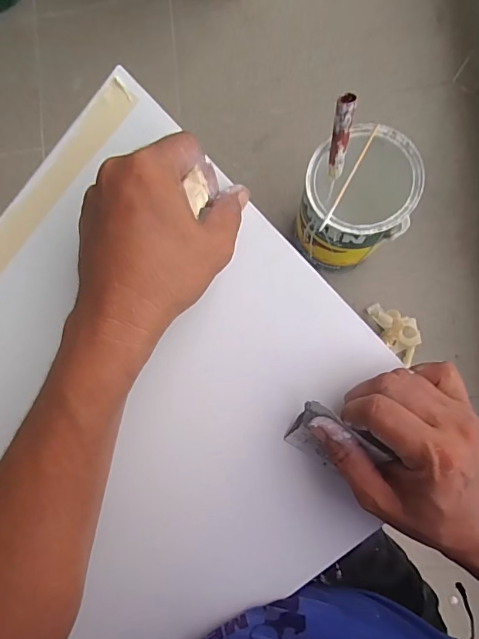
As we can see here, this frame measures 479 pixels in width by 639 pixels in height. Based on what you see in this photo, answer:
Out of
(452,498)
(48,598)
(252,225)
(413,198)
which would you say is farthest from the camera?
(413,198)

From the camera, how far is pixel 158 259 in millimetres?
228

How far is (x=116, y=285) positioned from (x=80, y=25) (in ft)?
3.268

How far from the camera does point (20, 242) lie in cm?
31.4

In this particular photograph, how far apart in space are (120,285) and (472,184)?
84.4cm

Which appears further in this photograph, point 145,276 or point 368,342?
point 368,342

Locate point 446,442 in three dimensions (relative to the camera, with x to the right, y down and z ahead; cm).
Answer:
(12.1, 7.4, 25.3)

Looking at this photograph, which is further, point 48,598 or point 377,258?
point 377,258

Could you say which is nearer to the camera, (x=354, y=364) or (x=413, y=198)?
(x=354, y=364)

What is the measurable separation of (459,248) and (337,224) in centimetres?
34.0

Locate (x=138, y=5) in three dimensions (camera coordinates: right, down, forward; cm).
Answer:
(-22.2, -66.1, 95.8)

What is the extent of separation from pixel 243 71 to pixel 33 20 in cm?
48.0

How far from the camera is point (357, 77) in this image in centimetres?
91.6

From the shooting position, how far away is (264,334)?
319 mm

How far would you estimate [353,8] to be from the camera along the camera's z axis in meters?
0.950

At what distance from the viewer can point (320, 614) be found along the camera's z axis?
0.317 meters

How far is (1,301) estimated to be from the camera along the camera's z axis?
323mm

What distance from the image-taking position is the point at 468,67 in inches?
35.58

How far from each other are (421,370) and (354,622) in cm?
20.5

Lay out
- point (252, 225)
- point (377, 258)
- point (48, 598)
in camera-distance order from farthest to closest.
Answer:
point (377, 258), point (252, 225), point (48, 598)

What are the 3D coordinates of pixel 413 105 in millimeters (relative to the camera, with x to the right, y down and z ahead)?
(328, -402, 895)

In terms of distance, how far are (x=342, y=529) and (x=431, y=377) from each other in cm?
14.1

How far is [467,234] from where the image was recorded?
33.84 inches
